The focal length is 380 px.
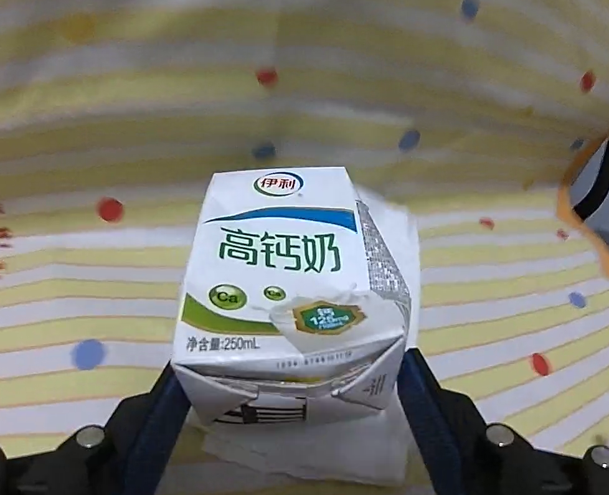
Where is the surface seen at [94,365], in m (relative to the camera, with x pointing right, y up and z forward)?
(-0.086, -0.047, 0.135)

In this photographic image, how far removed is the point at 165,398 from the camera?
82 millimetres

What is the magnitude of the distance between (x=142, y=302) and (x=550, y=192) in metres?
0.33

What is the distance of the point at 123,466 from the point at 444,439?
67mm

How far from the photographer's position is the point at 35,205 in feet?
0.58

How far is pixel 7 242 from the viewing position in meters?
0.18

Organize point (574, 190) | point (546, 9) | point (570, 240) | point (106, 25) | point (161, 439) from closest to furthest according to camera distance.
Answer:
point (161, 439), point (106, 25), point (546, 9), point (570, 240), point (574, 190)

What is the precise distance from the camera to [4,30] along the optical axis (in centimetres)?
10.3

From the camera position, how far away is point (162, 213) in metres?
0.20

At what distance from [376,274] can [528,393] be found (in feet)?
0.41

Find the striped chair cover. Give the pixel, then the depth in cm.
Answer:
[47, 34], 11.3 cm

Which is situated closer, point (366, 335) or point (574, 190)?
point (366, 335)

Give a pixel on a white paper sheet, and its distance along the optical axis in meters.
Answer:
(333, 451), 0.128 meters

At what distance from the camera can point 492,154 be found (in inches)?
9.07

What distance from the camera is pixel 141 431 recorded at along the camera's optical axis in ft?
0.23

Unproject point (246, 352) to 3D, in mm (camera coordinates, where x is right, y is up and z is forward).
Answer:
(-14, -26, 91)

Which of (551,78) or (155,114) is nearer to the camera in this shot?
(155,114)

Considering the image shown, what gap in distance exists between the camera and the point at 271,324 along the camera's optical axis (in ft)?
0.32

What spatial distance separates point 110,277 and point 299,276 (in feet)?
0.38
